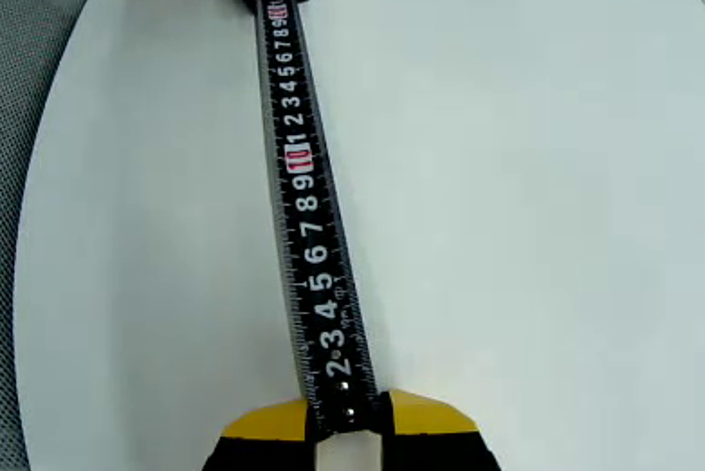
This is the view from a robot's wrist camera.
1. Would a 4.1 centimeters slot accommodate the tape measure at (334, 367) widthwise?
Yes.
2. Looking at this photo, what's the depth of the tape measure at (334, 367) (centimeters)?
Maybe 11.6 centimeters.
